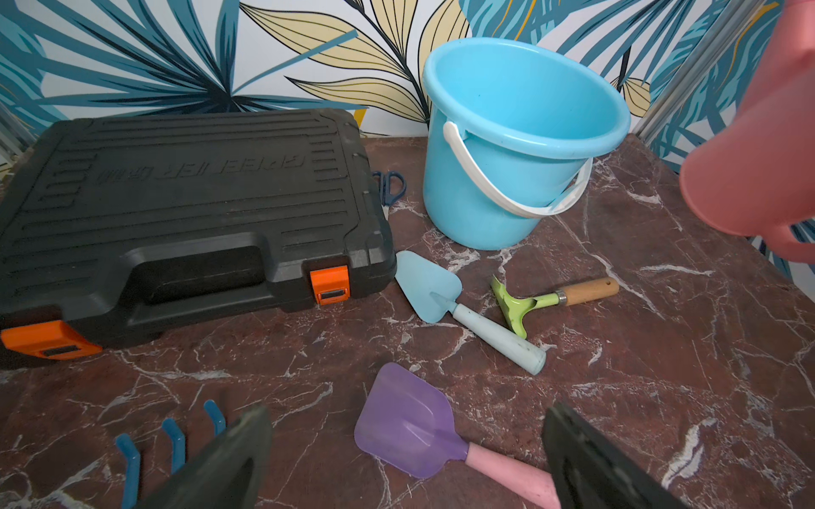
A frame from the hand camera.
Panning which way, right or left, would be sensible if you want the black case at [171, 221] centred in the shot?
left

To spot the black case at [171, 221] near the end of an edge-to-edge sweep of the photo, should the sweep begin at the left or right edge?
right

